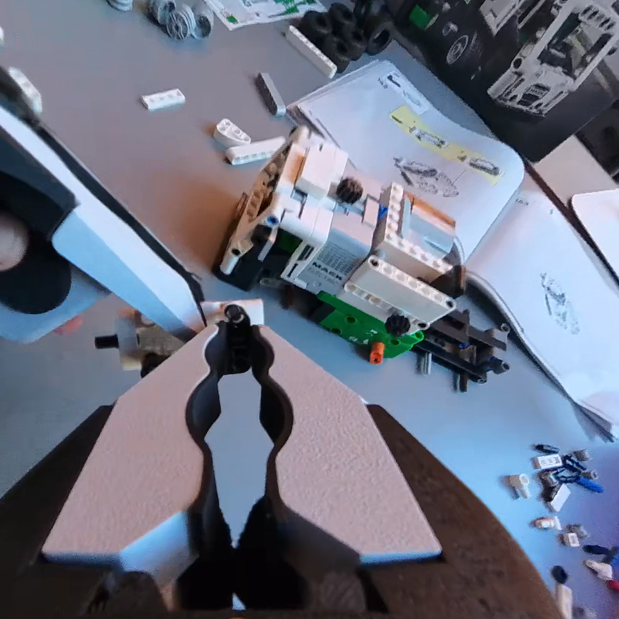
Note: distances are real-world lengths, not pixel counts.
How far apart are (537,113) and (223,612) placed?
0.572 metres

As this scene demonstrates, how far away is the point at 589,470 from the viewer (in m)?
0.327

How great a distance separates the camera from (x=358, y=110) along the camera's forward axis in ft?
1.302

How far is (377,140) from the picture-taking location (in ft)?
1.280

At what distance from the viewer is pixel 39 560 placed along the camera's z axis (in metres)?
0.051

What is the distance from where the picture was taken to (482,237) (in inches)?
15.15

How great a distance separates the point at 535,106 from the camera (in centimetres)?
50.5

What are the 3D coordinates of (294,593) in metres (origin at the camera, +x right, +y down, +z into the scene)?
(-0.008, 0.128, 0.161)

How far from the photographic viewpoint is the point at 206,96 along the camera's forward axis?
31.4 centimetres

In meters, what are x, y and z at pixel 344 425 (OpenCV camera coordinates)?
(0.007, 0.027, 0.089)

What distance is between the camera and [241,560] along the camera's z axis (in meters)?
0.166

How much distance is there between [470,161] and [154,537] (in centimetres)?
43.0

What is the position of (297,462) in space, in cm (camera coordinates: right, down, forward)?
(-0.3, 3.1, 7.7)

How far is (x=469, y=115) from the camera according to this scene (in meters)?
0.514
